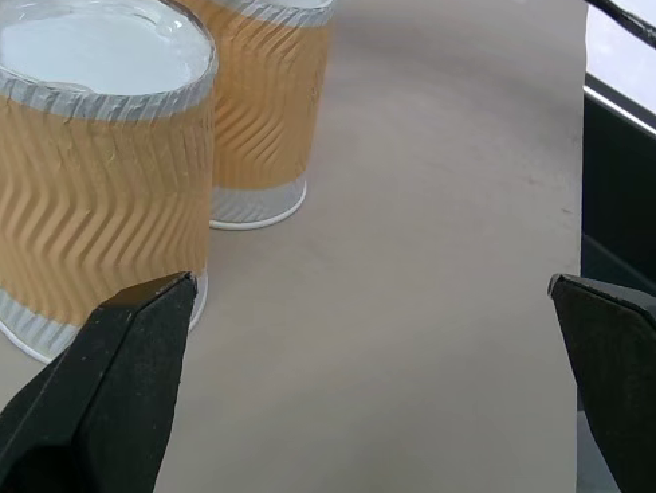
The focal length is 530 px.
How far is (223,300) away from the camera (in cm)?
17.8

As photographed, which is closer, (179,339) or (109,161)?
(179,339)

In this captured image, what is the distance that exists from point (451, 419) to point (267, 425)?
0.061 metres

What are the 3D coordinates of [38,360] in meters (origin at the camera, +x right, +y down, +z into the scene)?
(-0.081, 0.032, 0.146)

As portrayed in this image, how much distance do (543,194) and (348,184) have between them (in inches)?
4.57

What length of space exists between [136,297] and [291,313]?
102mm

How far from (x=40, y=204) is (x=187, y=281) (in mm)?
44

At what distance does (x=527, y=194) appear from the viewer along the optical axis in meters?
0.281

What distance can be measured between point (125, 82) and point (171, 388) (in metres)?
0.065

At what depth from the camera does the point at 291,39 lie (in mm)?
168

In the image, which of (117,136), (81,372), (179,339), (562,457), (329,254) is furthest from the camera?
(329,254)

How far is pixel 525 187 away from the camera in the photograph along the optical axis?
28.4 centimetres

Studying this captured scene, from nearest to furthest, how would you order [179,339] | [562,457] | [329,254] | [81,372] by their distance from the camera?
1. [81,372]
2. [179,339]
3. [562,457]
4. [329,254]

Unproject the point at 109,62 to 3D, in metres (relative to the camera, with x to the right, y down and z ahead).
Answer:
(-0.047, -0.040, 0.115)

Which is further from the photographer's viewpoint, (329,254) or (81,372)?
(329,254)

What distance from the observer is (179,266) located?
0.487 feet

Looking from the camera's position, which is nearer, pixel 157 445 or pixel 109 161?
pixel 157 445

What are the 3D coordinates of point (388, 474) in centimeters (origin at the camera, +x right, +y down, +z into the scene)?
(1.7, 6.6, 15.0)

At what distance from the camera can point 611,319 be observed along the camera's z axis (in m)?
0.082

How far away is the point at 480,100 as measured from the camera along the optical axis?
0.338m

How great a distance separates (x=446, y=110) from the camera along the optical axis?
1.035ft

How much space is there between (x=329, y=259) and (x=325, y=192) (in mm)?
40

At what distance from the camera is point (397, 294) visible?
203 mm
